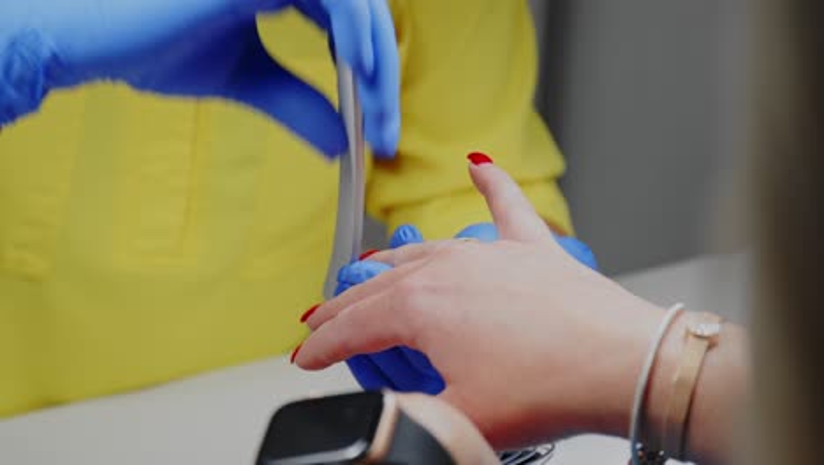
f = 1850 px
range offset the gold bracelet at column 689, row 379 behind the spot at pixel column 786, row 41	9.0 inches
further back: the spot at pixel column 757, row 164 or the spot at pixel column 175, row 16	The spot at pixel column 175, row 16
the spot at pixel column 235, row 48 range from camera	38.0 inches
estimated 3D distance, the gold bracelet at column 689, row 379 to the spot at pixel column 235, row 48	13.0 inches
